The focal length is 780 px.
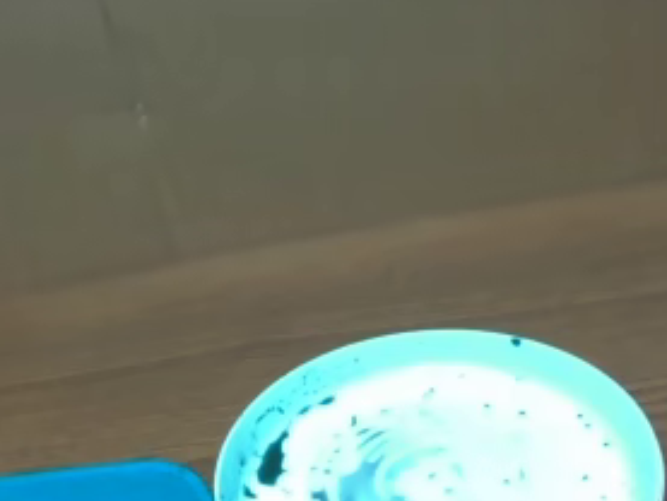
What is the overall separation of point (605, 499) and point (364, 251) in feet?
1.00

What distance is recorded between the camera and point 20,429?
1.521 feet

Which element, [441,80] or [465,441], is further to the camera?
[441,80]

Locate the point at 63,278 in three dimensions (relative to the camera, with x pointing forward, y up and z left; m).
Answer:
(0.658, -0.024, 0.231)

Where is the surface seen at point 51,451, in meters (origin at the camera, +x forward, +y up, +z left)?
(0.437, -0.115, 0.161)

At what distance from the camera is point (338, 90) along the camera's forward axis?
0.59 metres

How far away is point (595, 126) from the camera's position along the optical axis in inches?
23.57

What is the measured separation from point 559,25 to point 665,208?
0.493 feet

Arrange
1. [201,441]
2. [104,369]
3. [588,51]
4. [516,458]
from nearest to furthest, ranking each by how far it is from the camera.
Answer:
[516,458] → [201,441] → [104,369] → [588,51]

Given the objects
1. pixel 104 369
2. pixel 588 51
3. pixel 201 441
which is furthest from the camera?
pixel 588 51

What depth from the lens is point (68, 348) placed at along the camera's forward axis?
0.55m

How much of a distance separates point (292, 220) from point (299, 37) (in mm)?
145

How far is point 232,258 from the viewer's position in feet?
2.07

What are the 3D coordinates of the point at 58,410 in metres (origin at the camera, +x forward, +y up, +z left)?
(0.473, -0.099, 0.170)

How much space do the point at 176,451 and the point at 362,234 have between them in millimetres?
260

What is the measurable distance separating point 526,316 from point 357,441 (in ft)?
0.50

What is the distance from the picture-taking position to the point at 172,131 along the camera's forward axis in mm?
602

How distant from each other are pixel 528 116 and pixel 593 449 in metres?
0.31

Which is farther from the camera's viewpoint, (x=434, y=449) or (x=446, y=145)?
(x=446, y=145)

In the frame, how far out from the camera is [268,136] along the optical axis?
0.60 metres

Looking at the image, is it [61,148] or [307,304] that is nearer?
[307,304]

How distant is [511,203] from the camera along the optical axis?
624mm

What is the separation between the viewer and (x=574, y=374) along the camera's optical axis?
1.225 feet
